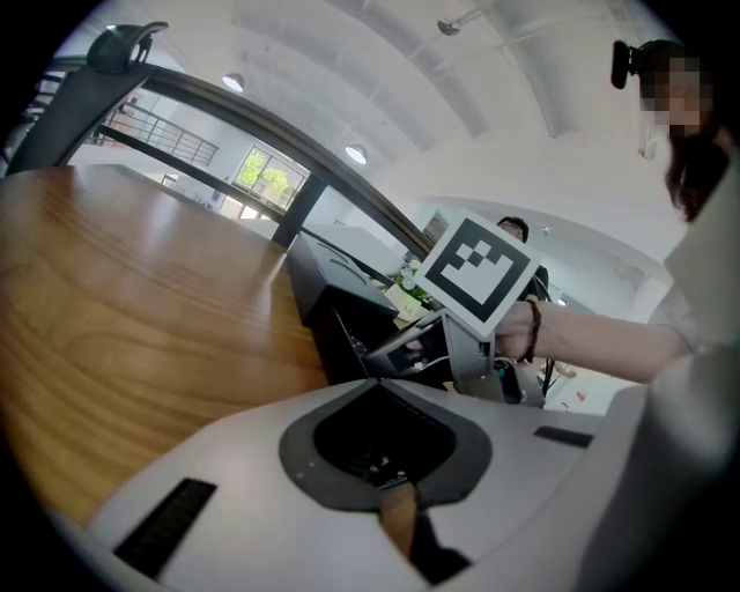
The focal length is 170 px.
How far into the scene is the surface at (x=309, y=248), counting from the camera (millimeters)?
274mm.
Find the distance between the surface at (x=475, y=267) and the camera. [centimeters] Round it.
Estimated at 10cm.
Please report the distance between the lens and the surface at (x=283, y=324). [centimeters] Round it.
Estimated at 19cm.
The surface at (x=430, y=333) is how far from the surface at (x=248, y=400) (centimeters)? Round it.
Approximately 15cm.
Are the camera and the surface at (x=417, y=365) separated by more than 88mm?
Yep.
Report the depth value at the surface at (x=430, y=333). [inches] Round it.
Around 6in.
